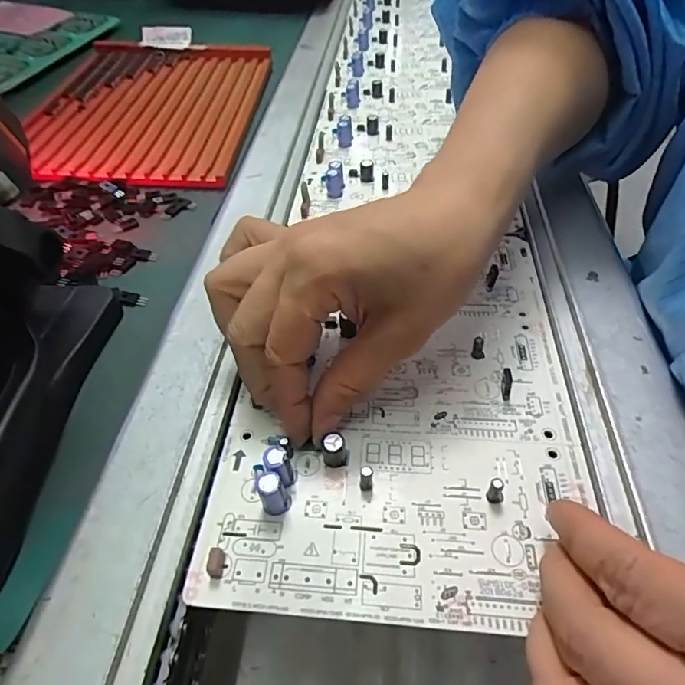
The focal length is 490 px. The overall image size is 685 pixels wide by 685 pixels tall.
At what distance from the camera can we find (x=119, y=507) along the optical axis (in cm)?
19.4

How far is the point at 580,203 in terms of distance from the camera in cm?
31.6

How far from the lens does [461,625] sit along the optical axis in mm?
173

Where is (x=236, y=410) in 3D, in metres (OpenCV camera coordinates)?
(-0.051, 0.032, 0.236)

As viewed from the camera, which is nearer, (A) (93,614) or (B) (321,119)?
(A) (93,614)

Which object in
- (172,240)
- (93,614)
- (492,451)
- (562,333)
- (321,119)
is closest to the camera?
(93,614)

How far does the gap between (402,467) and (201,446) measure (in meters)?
0.089

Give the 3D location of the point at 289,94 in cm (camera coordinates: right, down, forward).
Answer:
(-4.9, -22.9, 45.7)

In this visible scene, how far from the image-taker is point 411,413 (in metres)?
0.232

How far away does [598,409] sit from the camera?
8.80 inches

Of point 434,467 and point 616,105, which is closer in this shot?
point 434,467

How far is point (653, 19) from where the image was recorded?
22.9 cm

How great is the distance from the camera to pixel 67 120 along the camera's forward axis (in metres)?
0.404

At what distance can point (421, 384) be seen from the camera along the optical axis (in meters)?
0.243

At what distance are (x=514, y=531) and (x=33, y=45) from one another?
0.628 m

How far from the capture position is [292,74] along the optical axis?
0.480 metres

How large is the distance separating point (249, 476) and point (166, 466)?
35 millimetres

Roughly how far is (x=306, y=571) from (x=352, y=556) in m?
0.018

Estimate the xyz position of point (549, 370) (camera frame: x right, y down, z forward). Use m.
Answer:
(0.103, 0.014, 0.246)

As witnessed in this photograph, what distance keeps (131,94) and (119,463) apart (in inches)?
14.57

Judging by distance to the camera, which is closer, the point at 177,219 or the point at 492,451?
the point at 492,451

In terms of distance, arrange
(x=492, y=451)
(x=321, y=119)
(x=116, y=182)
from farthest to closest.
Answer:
1. (x=321, y=119)
2. (x=116, y=182)
3. (x=492, y=451)

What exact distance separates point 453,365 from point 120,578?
0.559 feet
